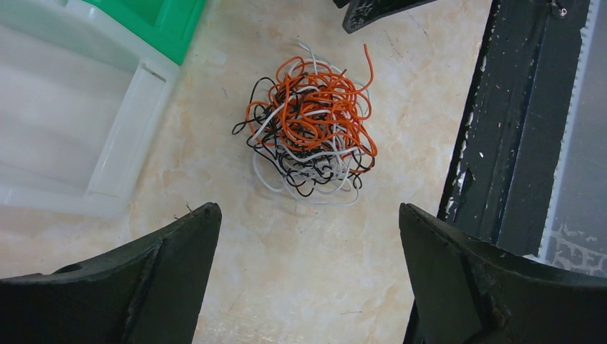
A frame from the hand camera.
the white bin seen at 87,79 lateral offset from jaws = Left by 17.6 centimetres
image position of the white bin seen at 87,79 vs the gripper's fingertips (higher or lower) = Higher
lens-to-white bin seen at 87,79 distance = 24.3 centimetres
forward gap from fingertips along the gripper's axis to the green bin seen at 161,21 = 13.8 centimetres
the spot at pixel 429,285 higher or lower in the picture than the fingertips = Lower
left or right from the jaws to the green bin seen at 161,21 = Left
